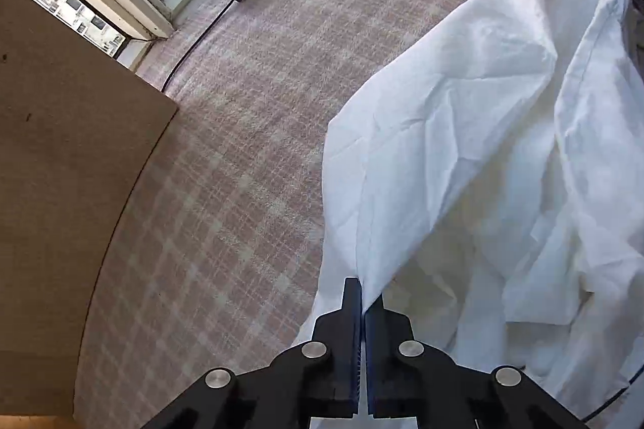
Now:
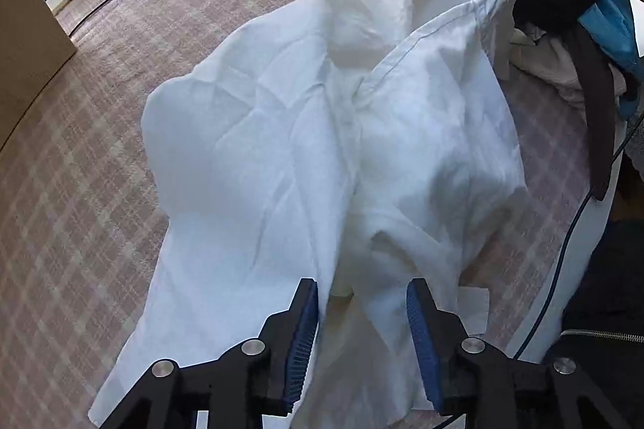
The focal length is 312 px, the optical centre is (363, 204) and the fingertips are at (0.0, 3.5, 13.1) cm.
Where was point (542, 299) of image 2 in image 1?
out of view
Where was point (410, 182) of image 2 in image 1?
[633, 219]
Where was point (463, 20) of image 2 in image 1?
[611, 23]
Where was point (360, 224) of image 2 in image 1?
[612, 272]
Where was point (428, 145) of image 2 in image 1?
[639, 177]
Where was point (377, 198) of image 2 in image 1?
[615, 241]
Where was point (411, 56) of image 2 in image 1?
[594, 69]
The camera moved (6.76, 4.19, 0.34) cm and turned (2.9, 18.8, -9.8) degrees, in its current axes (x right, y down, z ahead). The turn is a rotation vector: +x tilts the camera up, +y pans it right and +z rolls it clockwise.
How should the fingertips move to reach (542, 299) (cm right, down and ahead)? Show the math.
Same point in image 1: out of view, so can't triangulate
Estimated depth ≈ 26.0 cm
Right of the camera ≈ 17.6 cm
Down from the camera ≈ 9.4 cm
Offset = (right, down, depth) − fingertips = (17.6, 9.4, 26.0) − (0.0, 3.5, 13.1) = (17.6, 5.9, 12.9) cm
Between the fingers? no
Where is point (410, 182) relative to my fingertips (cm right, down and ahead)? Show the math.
Same point in image 1: (633, 219)
Lens distortion: too large to triangulate
Estimated depth ≈ 14.6 cm
Right of the camera = (x − centre x) × depth ÷ focal length = (410 − 363) × 14.6 ÷ 312 = 2.2 cm
Down from the camera = (y − centre y) × depth ÷ focal length = (182 − 204) × 14.6 ÷ 312 = -1.0 cm
Offset = (right, down, depth) − fingertips = (2.2, -1.0, 14.6) − (0.0, 3.5, 13.1) = (2.2, -4.5, 1.5) cm
Between the fingers? no
